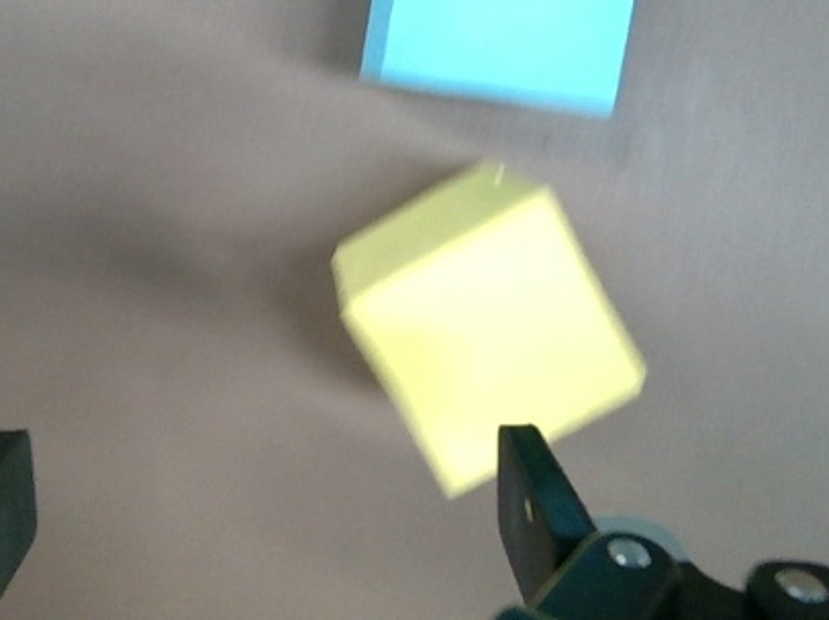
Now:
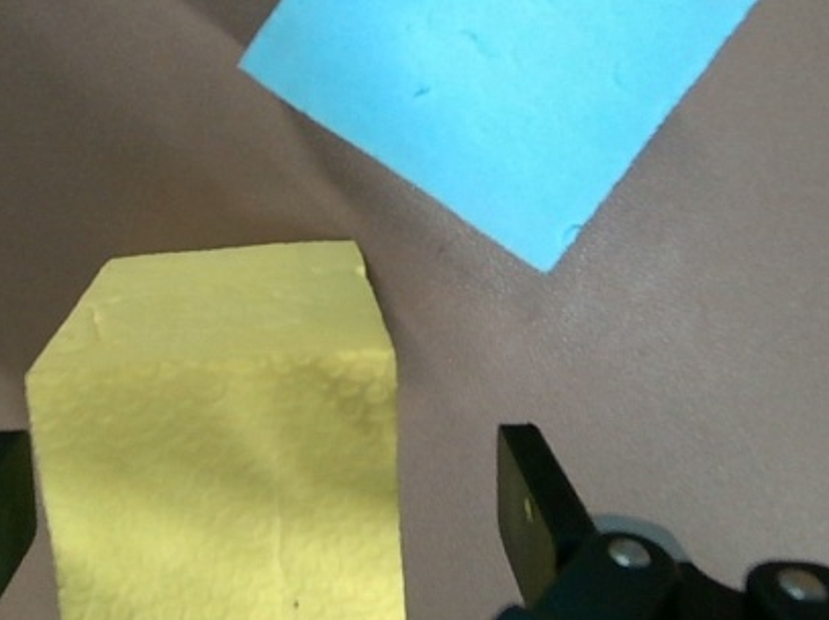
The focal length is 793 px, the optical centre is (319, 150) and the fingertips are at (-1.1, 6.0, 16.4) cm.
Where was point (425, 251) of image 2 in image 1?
[535, 147]
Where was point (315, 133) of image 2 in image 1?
[425, 105]
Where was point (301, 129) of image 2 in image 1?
[413, 108]
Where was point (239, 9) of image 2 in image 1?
[341, 47]
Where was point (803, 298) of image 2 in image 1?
[807, 62]
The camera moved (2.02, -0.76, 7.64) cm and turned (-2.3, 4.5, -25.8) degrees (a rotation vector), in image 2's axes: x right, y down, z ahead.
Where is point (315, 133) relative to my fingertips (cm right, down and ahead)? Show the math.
Match in image 1: (425, 105)
Lens distortion: small
Without the rotation = (425, 105) rotated by (2.3, -4.5, 25.8) degrees = (380, 111)
Parallax in x = 380 - 315 = 65 px
Pixels from centre = 380 - 319 = 61 px
Depth = (focal length * move right - pixels from centre * move ahead) / parallax = (793 * 2.02 - 61 * 7.64) / 65 = (1601.86 - 466.04) / 65 = 1135.82 / 65 = 17.5 cm
Right of the camera = (x - centre x) * depth / focal length = (315 - 319) * 17.5 / 793 = -0.1 cm
Down from the camera = (y - centre y) * depth / focal length = (133 - 150) * 17.5 / 793 = -0.4 cm
From the fingertips = (right, down, depth) - fingertips = (-0.1, -0.4, 17.5) - (-1.1, 6.0, 16.4) = (1.0, -6.4, 1.1) cm
Between the fingers? no
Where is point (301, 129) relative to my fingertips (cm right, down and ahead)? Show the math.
Match in image 1: (413, 108)
Lens distortion: small
Without the rotation = (413, 108) rotated by (2.3, -4.5, 25.8) degrees = (368, 109)
Parallax in x = 368 - 301 = 67 px
Pixels from centre = 368 - 319 = 49 px
Depth = (focal length * move right - pixels from centre * move ahead) / parallax = (793 * 2.02 - 49 * 7.64) / 67 = (1601.86 - 374.36) / 67 = 1227.5 / 67 = 18.3 cm
Right of the camera = (x - centre x) * depth / focal length = (301 - 319) * 18.3 / 793 = -0.4 cm
Down from the camera = (y - centre y) * depth / focal length = (129 - 150) * 18.3 / 793 = -0.5 cm
From the fingertips = (right, down, depth) - fingertips = (-0.4, -0.5, 18.3) - (-1.1, 6.0, 16.4) = (0.7, -6.5, 1.9) cm
Between the fingers? no
